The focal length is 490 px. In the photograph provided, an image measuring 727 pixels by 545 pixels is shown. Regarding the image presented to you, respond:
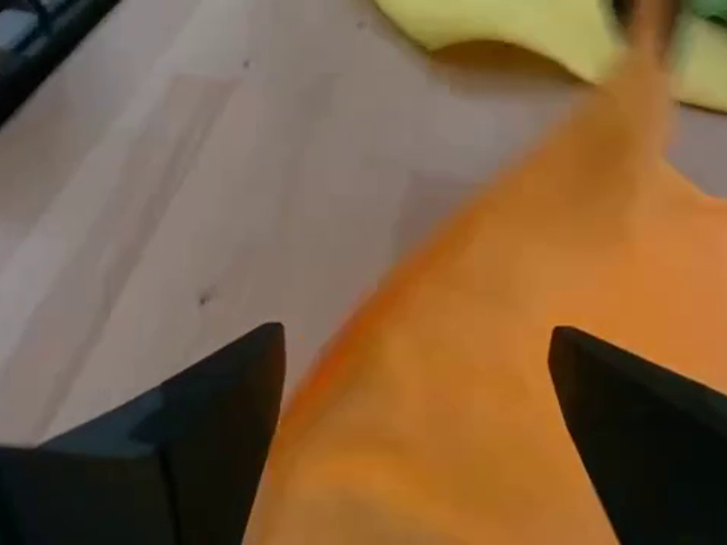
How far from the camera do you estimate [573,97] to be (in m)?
0.26

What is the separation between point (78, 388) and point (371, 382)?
9.5 centimetres

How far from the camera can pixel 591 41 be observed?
28.9cm

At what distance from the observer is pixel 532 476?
0.15m

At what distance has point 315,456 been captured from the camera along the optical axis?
5.95 inches

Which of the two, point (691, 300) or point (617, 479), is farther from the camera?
point (691, 300)

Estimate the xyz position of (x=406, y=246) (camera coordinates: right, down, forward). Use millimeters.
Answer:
(17, -11, 198)

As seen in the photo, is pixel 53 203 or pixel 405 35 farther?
pixel 405 35

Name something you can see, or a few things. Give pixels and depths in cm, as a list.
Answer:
- orange towel (530, 350): 17.4 cm

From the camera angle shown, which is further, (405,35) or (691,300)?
(405,35)

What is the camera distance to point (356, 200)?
21.0cm

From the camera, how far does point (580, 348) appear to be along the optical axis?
0.09 metres

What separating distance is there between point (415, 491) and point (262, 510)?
45 millimetres

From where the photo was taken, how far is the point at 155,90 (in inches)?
9.67

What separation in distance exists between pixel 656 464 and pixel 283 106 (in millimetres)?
220

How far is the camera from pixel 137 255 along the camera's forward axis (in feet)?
0.62

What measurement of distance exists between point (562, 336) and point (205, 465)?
72mm

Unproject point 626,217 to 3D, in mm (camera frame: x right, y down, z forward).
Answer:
(115, -24, 210)
